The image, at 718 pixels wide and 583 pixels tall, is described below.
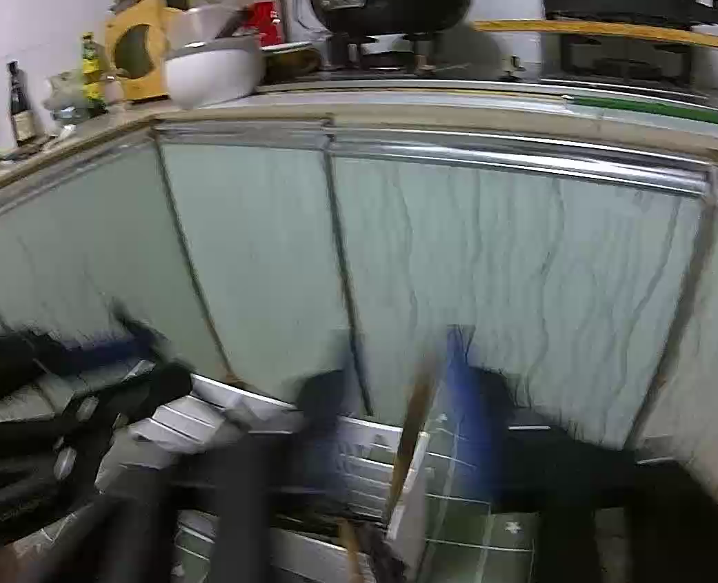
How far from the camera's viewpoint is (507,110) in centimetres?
37.0

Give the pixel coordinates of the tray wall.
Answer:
[410, 510]

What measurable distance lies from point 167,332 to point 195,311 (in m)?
0.09

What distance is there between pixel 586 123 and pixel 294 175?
1.294 feet

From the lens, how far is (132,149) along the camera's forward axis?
2.366 feet

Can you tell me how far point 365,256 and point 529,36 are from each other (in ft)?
2.18

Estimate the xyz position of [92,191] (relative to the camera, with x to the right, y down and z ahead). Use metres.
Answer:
(-0.513, -0.171, 0.676)

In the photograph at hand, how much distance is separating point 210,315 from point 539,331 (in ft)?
2.55

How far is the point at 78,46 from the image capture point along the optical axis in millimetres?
918

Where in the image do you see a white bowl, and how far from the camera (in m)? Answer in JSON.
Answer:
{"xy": [214, 69], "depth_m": 0.604}

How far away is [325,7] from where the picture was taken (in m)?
0.59

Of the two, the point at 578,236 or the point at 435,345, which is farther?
the point at 435,345

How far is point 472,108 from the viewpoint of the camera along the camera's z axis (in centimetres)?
39.2

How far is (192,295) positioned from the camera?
95.0 cm

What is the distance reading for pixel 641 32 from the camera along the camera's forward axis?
36.1 cm

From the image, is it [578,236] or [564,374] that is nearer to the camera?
[578,236]

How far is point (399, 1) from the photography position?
0.56 metres

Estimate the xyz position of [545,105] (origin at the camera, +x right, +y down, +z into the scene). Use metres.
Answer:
(0.188, -0.186, 0.368)

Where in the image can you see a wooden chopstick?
(414, 435)

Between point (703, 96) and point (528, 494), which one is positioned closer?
point (528, 494)
